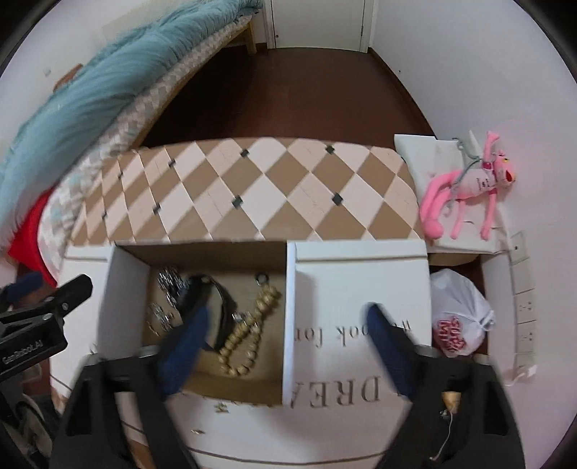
Query: How far away does point (398, 95) sit from the point where this was shot? Measure in centimetres. Roughly is fine. Format: JSON
Result: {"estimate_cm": 109}
Query: How far away does point (347, 155) sit from the point where this was shot? Measure in centimetres. Roughly is fine. Format: JSON
Result: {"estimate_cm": 29}
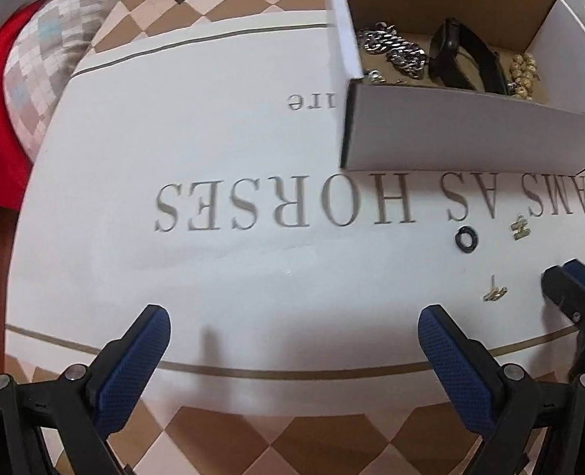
Query: How far away does point (346, 266) sit from the point where this was shot? Measure in centimetres. Roughly is fine. Format: JSON
Result: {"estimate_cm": 15}
Query: How far away does point (118, 77) sit from the point where this was shot? Measure in centimetres. Roughly is fine. Format: JSON
Result: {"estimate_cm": 20}
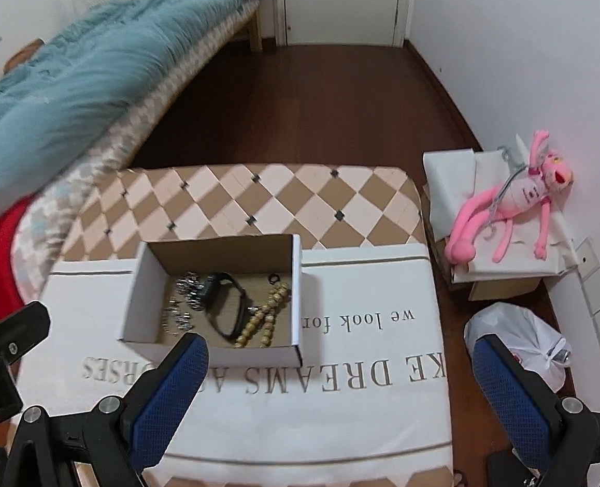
Query: How far away does point (438, 348) sit from the point where this was shot? Measure in centimetres. Roughly is fine. Format: JSON
Result: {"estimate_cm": 31}
Query: How far away does point (182, 147) sit from the point where this was shot? Measure in centimetres. Roughly is fine. Format: JSON
Result: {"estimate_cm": 132}
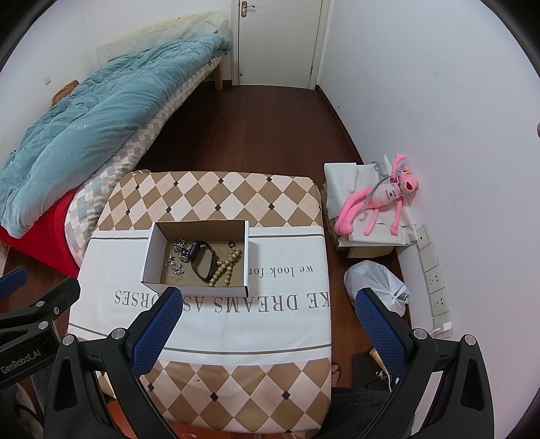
Query: How far away does point (109, 290) sit from the point where this was shot? Measure in centimetres. Roughly is fine. Format: JSON
Result: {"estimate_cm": 34}
Query: How far away does point (399, 256) sit from the point where this was shot? Measure in centimetres. Roughly is fine. Format: JSON
Result: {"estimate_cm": 82}
